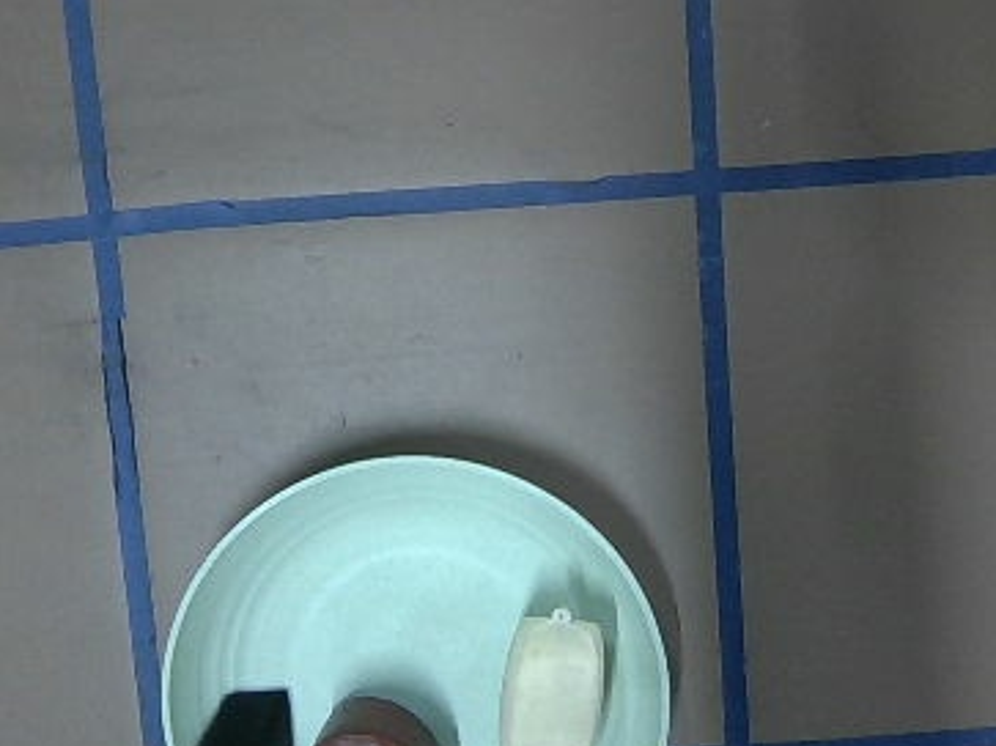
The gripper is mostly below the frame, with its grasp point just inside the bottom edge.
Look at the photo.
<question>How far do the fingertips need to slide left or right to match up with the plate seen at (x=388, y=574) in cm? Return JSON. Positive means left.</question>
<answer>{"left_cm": 8.9}</answer>
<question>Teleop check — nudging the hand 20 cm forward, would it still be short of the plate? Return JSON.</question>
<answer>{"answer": true}</answer>
